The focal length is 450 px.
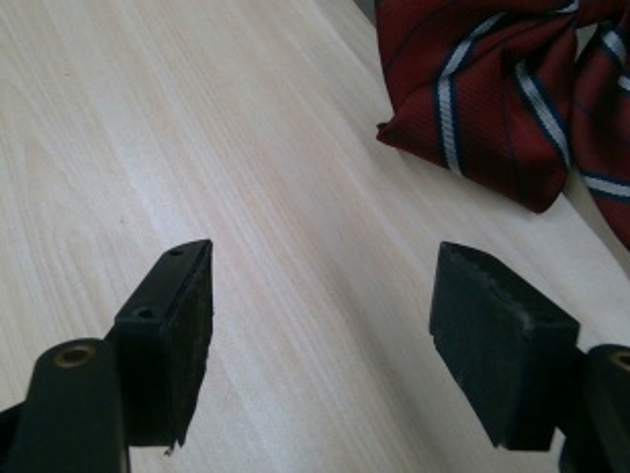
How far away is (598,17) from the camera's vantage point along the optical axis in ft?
0.480

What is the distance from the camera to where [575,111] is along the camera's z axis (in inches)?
6.14

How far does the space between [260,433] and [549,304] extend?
0.125 m

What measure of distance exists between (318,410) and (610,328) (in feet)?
0.343

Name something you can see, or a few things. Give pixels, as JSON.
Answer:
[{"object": "striped tie", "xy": [553, 97]}]

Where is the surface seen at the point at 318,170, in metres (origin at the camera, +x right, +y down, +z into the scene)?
(0.001, -0.026, 0.181)

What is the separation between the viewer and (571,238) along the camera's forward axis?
16.5cm

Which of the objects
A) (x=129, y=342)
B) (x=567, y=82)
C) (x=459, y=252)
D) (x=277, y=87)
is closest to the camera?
(x=129, y=342)

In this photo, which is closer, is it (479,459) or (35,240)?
(479,459)

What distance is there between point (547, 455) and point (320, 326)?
0.273 ft

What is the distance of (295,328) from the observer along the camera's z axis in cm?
17.1

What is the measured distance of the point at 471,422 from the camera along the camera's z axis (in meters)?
0.158

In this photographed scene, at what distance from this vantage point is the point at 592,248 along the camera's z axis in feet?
0.535

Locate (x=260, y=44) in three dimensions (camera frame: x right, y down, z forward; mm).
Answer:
(-24, -85, 194)

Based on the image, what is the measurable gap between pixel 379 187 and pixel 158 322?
125 mm

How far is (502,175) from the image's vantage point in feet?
0.511

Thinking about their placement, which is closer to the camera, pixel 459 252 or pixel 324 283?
pixel 459 252

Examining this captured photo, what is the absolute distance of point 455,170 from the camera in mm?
159
